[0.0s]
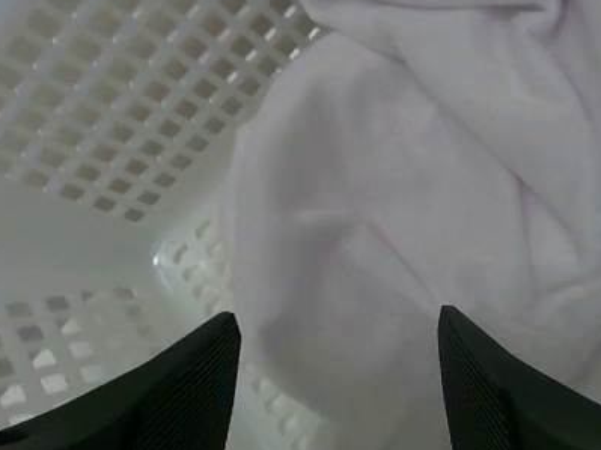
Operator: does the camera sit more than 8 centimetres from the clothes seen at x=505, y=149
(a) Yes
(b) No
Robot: a
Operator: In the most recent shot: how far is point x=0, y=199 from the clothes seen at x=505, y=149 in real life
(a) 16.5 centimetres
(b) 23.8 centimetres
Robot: a
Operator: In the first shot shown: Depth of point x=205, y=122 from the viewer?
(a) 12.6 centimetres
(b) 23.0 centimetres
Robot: b
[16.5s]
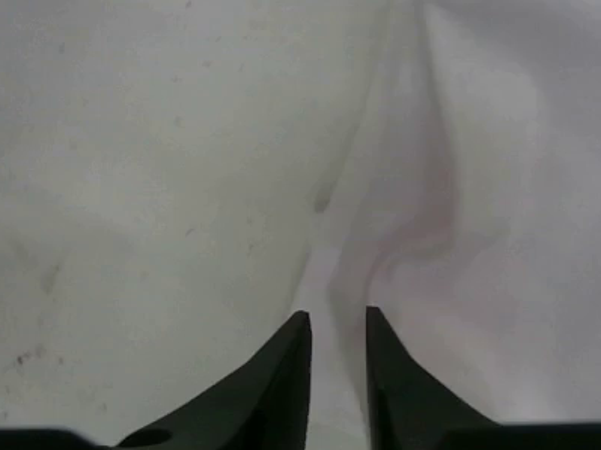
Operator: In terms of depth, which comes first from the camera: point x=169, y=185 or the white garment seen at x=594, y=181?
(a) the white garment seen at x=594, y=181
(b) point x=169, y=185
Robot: a
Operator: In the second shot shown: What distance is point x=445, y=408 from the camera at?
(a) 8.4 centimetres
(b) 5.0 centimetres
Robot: a
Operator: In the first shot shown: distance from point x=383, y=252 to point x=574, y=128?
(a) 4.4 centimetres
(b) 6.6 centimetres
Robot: b
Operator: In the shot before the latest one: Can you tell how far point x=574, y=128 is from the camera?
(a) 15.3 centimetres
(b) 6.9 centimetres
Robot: a
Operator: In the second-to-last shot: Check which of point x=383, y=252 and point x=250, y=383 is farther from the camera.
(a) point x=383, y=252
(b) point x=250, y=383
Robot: b
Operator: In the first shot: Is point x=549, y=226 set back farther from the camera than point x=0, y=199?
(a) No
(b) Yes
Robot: a
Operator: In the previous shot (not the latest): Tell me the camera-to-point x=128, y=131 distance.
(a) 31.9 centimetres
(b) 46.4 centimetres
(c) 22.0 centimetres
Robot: c
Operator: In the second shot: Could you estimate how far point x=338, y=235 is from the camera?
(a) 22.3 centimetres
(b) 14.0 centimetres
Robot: a
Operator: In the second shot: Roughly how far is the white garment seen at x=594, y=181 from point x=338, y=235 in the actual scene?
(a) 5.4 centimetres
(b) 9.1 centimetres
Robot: b
